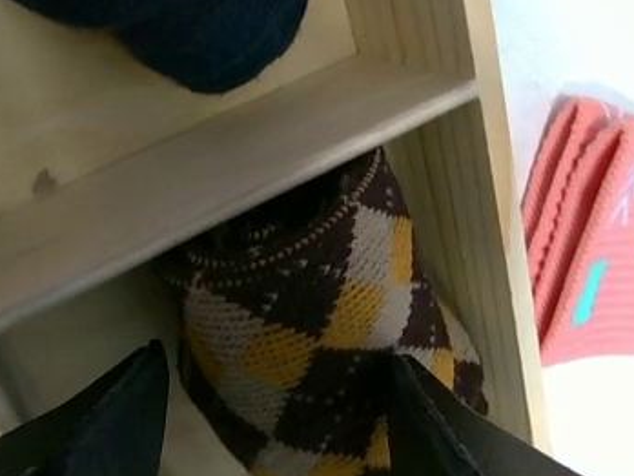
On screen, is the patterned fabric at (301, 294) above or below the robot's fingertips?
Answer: Above.
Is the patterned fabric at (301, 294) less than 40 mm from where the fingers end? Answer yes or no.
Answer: Yes.
